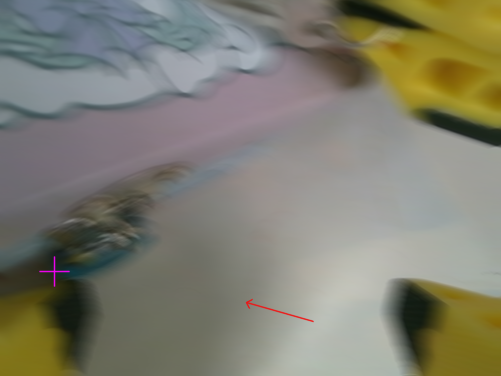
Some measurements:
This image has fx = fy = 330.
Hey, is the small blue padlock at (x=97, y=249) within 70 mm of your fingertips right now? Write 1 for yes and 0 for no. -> 1
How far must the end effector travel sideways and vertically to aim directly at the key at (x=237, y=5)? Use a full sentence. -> Lining up the fingers on the key at (x=237, y=5) means moving them 1 mm left and 74 mm up.
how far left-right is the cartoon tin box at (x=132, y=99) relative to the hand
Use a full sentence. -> Compared with the fingertips, the cartoon tin box at (x=132, y=99) sits off to the side by 18 mm left.
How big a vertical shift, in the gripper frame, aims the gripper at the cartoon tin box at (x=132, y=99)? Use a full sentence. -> The up/down offset of the cartoon tin box at (x=132, y=99) from the tool axis, in the tool frame, is 60 mm up.
